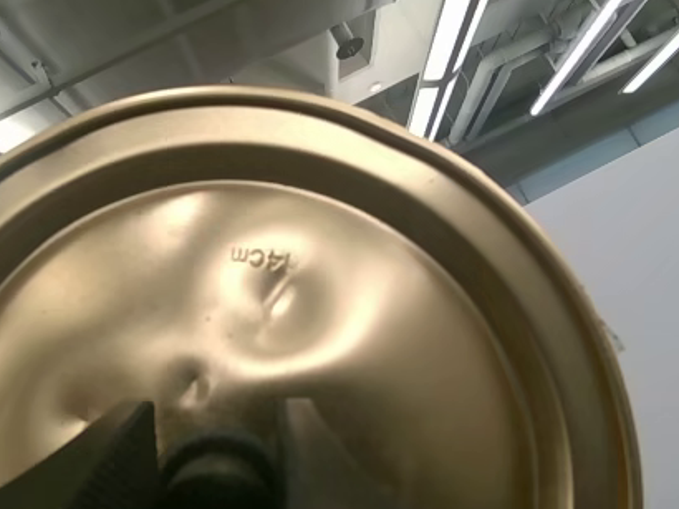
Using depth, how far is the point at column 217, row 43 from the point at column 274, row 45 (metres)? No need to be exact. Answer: 0.2 metres.
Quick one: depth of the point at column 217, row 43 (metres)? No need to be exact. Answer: 1.8 metres.
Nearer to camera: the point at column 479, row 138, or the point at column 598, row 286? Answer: The point at column 598, row 286.
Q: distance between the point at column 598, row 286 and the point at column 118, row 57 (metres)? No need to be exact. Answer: 1.5 metres.
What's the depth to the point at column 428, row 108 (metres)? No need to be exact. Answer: 2.8 metres.
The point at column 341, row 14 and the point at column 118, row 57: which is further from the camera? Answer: The point at column 341, row 14.
